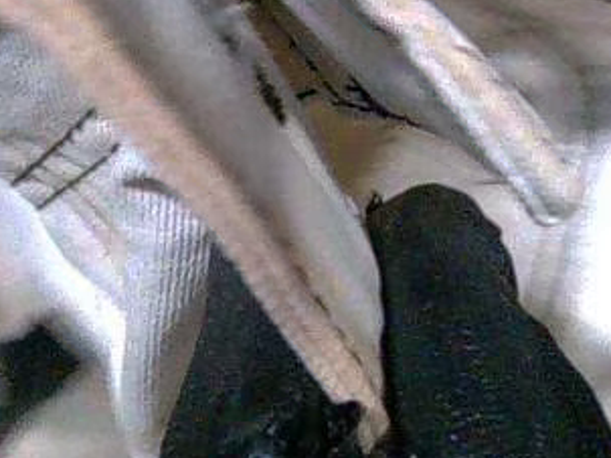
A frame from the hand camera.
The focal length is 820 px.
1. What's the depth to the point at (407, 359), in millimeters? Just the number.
65
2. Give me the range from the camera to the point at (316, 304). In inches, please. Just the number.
2.5
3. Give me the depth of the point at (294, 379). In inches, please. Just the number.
2.4
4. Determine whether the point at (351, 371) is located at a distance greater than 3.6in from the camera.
no
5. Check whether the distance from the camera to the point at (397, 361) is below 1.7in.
no
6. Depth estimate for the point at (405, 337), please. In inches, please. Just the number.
2.6
